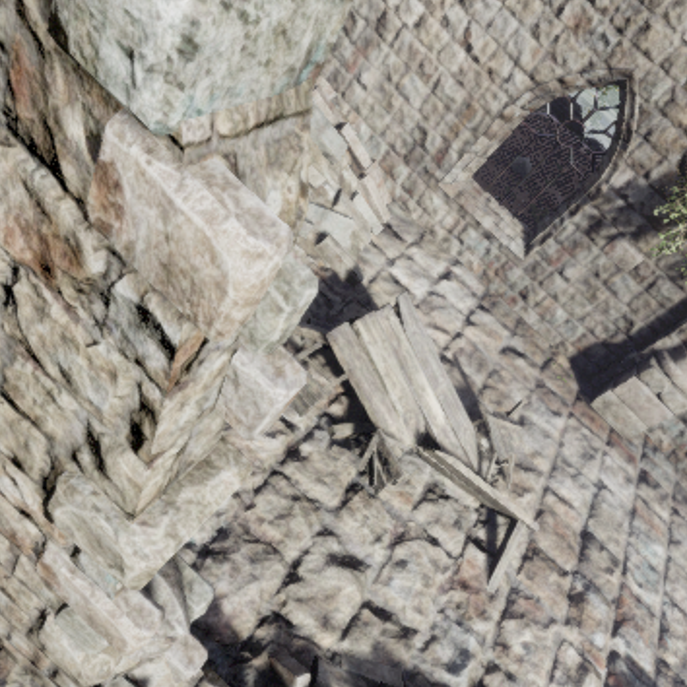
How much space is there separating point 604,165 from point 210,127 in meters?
10.0

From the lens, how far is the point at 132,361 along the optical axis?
82.2 inches

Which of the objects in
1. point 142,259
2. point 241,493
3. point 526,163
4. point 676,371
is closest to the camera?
point 142,259

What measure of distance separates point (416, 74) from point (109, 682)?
32.7ft

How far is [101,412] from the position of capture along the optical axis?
234cm

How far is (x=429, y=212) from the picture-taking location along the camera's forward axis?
11875 millimetres

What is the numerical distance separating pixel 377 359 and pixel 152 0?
6.72 meters

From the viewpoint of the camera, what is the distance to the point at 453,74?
34.5 feet

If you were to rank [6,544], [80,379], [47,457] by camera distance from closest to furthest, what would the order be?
[80,379]
[47,457]
[6,544]

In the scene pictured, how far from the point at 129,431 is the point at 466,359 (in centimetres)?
844

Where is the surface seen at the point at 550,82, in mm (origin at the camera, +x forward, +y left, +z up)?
(9838, -3217, 4047)

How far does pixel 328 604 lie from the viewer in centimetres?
644

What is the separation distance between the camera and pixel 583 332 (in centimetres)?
1159

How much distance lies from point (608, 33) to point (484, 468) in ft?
21.6

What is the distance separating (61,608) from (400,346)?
5415 millimetres

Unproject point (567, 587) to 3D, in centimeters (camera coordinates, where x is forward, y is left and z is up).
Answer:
(840, -307, -336)

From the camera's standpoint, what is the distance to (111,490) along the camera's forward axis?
8.57 feet

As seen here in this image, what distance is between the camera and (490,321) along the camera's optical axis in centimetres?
1134

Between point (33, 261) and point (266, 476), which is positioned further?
point (266, 476)

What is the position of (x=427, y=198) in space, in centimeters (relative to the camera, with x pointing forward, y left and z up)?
(1176, -158, 269)

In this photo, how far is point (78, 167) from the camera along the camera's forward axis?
1.78m

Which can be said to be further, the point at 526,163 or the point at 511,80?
the point at 526,163

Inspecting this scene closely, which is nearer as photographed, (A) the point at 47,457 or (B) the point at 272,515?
(A) the point at 47,457
